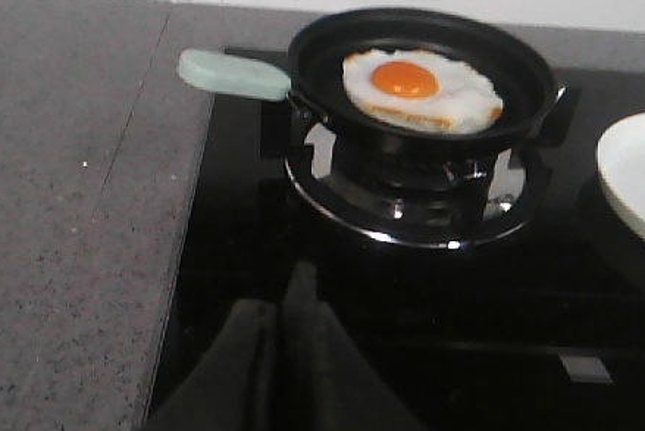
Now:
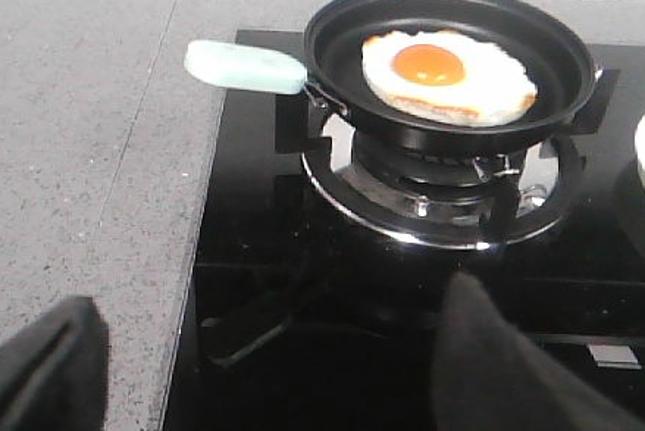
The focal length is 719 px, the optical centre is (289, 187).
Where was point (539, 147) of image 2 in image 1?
[508, 159]
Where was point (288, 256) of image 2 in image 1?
[271, 253]
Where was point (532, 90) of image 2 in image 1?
[499, 104]
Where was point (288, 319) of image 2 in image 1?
hidden
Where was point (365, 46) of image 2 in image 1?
[345, 62]
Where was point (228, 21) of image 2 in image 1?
[216, 39]
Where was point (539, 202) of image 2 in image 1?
[507, 207]
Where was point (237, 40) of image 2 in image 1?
[226, 53]
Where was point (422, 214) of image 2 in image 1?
[397, 215]
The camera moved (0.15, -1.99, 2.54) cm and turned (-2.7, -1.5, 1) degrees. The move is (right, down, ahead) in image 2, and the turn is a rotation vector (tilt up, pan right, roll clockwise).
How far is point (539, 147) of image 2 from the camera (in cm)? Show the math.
Same point in image 1: (508, 159)
Lens distortion: small
Without the rotation = (508, 159) rotated by (2.7, 1.5, -1) degrees = (529, 121)
Disparity in y = 121 - 147 = -26 px
Pixels from centre = 121 - 187 = -66 px
Depth = (focal length * move down - pixels from centre * move ahead) / disparity = (719 * (-1.99) - (-66) * 2.54) / (-26) = (-1430.81 - (-167.64)) / (-26) = -1263.17 / (-26) = 48.6 cm
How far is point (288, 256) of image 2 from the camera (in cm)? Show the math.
Same point in image 1: (271, 253)
Lens distortion: small
Without the rotation = (271, 253) rotated by (2.7, 1.5, -1) degrees = (291, 219)
Disparity in y = 219 - 256 = -37 px
Pixels from centre = 219 - 187 = 32 px
Depth = (focal length * move down - pixels from centre * move ahead) / disparity = (719 * (-1.99) - 32 * 2.54) / (-37) = (-1430.81 - 81.28) / (-37) = -1512.09 / (-37) = 40.9 cm
